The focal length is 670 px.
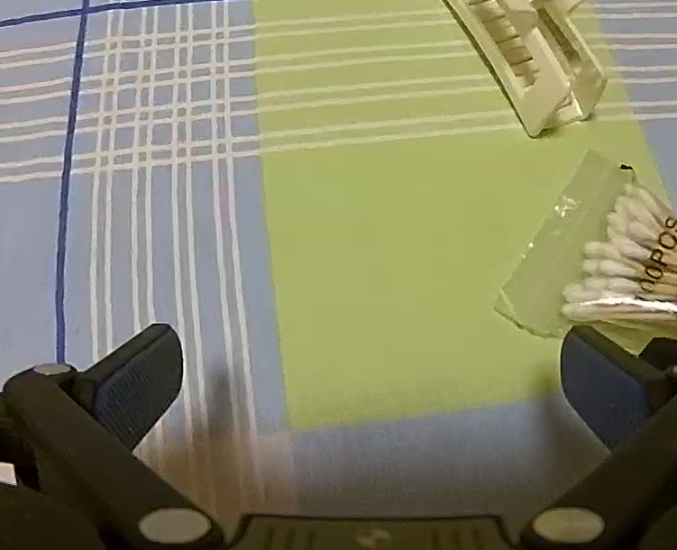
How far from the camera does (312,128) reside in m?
0.237

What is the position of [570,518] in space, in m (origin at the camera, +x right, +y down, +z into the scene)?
(0.024, 0.026, 0.065)

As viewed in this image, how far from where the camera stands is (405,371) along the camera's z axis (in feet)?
0.687

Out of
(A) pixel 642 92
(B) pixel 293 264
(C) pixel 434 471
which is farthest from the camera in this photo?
(A) pixel 642 92

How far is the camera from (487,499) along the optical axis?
0.197m

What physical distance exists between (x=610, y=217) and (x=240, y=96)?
13.9cm

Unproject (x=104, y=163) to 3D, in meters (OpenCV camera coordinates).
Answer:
(-0.085, -0.038, 0.231)

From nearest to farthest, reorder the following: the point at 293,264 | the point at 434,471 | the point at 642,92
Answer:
1. the point at 434,471
2. the point at 293,264
3. the point at 642,92

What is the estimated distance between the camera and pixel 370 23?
0.251 metres

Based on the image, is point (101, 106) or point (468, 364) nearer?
point (468, 364)

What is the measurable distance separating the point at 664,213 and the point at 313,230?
0.388ft

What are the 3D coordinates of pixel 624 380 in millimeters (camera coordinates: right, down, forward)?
(50, 20, 112)

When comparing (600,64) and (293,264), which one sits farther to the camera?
(600,64)

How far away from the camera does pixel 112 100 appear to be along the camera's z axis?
0.239 metres

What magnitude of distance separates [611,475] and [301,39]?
0.706 feet

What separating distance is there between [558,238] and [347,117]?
0.284 ft

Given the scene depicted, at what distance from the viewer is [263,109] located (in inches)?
9.38

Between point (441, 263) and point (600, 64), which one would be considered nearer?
point (441, 263)

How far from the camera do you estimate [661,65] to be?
24.8 centimetres

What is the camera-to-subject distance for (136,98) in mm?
239

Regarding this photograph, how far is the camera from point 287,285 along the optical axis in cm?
21.8

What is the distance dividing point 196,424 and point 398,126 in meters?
0.124

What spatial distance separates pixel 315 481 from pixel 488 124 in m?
0.139
